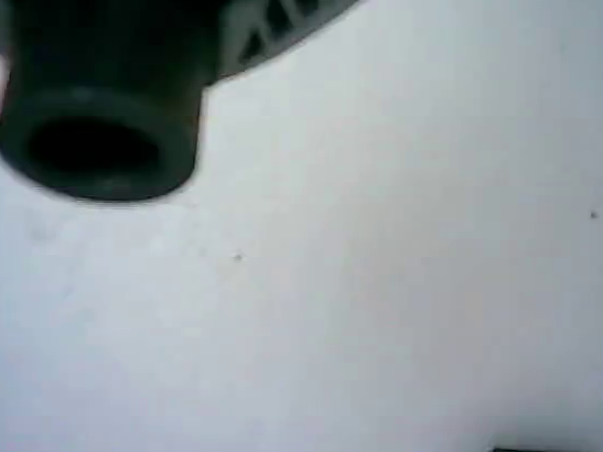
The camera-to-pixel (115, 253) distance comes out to 31.1 centimeters.
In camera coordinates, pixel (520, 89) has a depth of 33.1 centimeters.
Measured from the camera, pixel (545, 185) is 31.8 centimeters away.
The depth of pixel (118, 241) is 31.2 centimeters.
